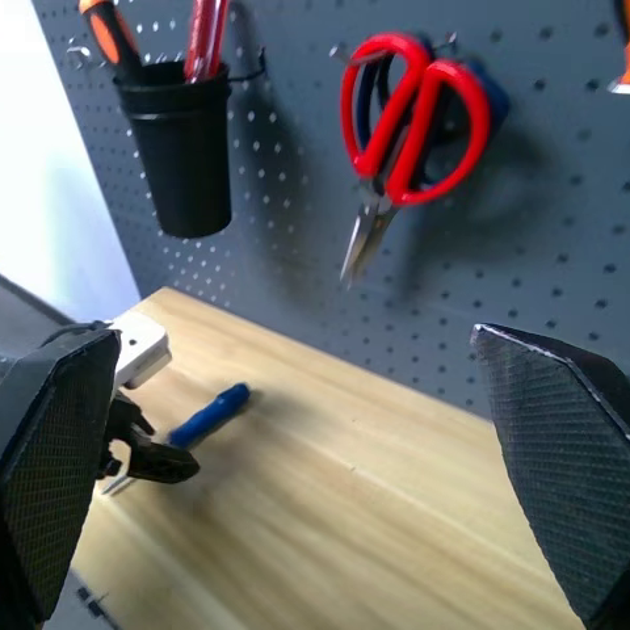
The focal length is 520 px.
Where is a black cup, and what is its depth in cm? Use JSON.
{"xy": [179, 117], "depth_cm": 34.7}
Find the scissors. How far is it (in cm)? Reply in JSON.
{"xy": [389, 154], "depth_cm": 29.8}
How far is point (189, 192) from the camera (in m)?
0.385
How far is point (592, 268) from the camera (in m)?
0.302
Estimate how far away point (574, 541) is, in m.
0.073
